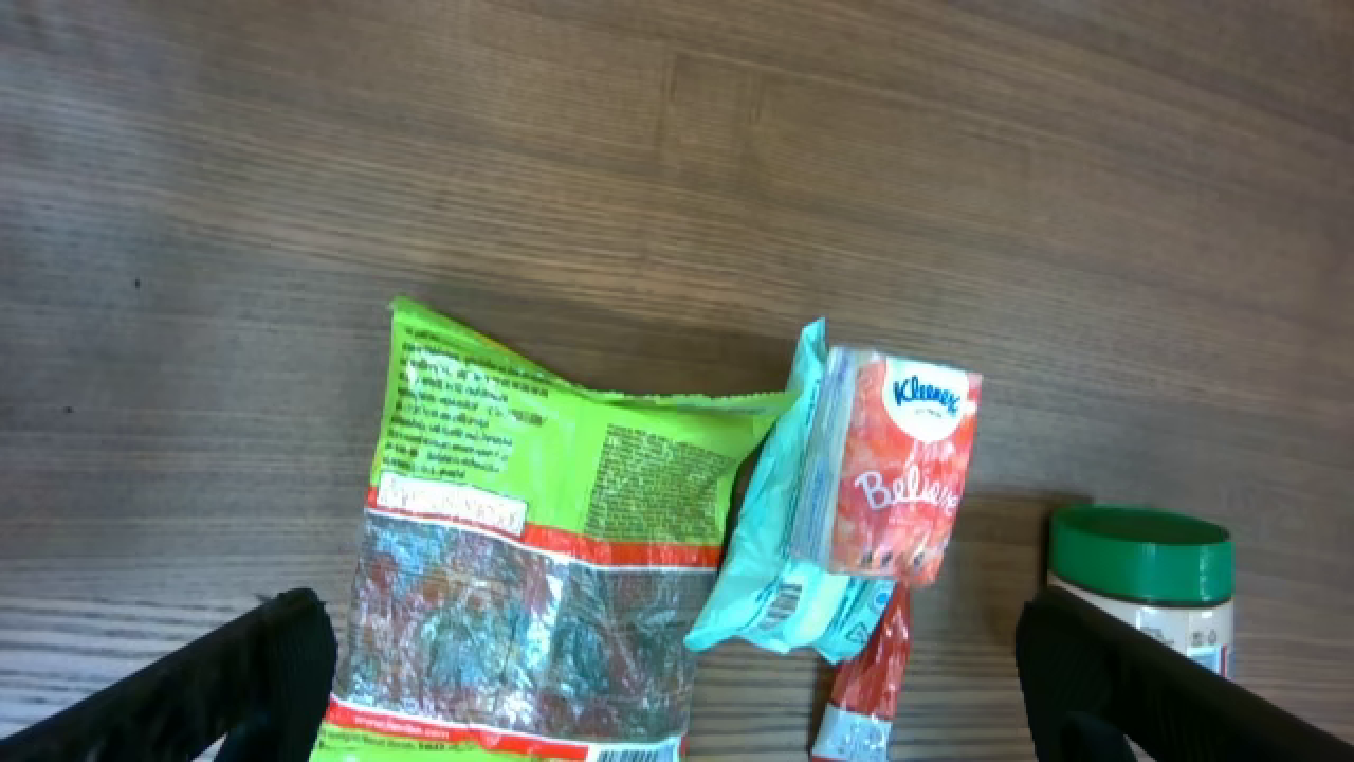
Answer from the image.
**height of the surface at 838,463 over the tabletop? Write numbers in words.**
Six centimetres

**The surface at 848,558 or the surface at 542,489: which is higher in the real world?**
The surface at 848,558

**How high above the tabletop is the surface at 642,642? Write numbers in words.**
Three centimetres

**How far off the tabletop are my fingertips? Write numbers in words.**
Seventeen centimetres

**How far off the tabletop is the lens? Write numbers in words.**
Twenty-six centimetres

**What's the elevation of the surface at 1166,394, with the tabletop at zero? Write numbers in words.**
Zero centimetres

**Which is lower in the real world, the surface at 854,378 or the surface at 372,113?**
The surface at 372,113

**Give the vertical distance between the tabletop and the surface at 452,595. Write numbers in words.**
Two centimetres

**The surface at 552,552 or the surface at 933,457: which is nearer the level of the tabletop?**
The surface at 552,552

